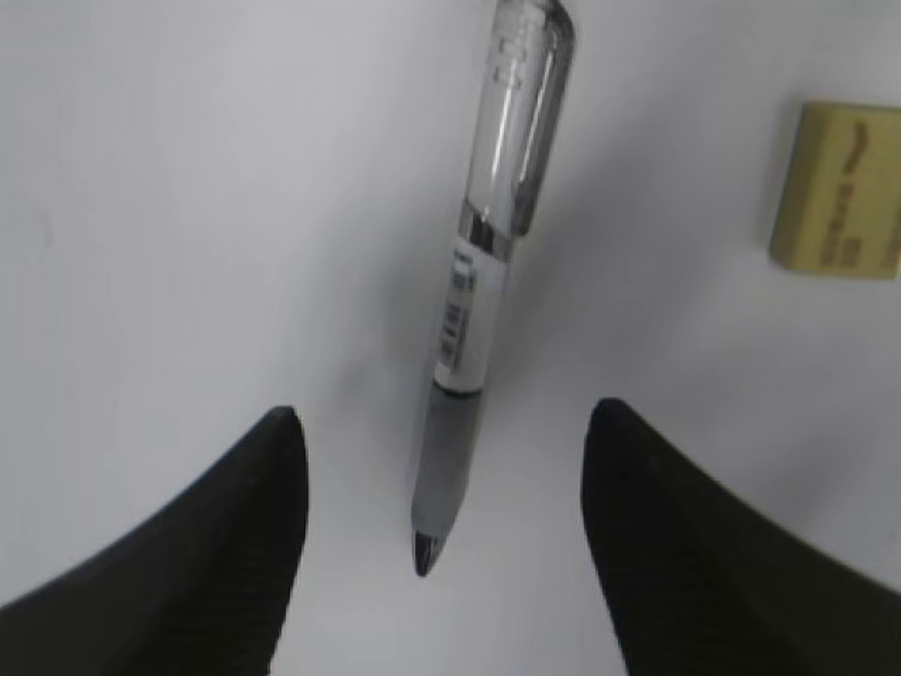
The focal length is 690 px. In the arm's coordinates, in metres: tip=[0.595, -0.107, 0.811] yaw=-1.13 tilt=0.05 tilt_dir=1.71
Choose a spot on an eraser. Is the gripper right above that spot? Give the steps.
Eraser: at (836, 186)
Where the gripper would land: (450, 377)
Gap right in the picture ≈ 0.071 m
Gap up in the picture ≈ 0.042 m
Picture right, in the arm's axes = (cos(yaw), sin(yaw)) = (cos(-1.13), sin(-1.13)) = (0.427, -0.904)
Picture up, in the arm's axes = (-sin(yaw), cos(yaw)) = (0.904, 0.427)
Move = gap right × picture right + gap up × picture up = 0.071 × (0.427, -0.904) + 0.042 × (0.904, 0.427) = (0.068, -0.046) m
New position = tip + move = (0.595, -0.107) + (0.068, -0.046) = (0.663, -0.153) m
Distance to move = √(0.068² + (-0.046)²) = 0.082 m
Lined up (within 0.02 m)? 0.082 ≥ 0.02, so no
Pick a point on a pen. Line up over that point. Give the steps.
Pen: at (479, 296)
Where the gripper would land: (450, 377)
Gap right in the picture ≈ 0.005 m
Gap up in the picture ≈ 0.018 m
Picture right, in the arm's axes = (cos(yaw), sin(yaw)) = (cos(-1.13), sin(-1.13)) = (0.427, -0.904)
Picture up, in the arm's axes = (-sin(yaw), cos(yaw)) = (0.904, 0.427)
Move = gap right × picture right + gap up × picture up = 0.005 × (0.427, -0.904) + 0.018 × (0.904, 0.427) = (0.018, 0.003) m
New position = tip + move = (0.595, -0.107) + (0.018, 0.003) = (0.613, -0.104) m
Distance to move = √(0.018² + 0.003²) = 0.018 m
Lined up before the move (within 0.02 m)? 0.018 < 0.02, so yes
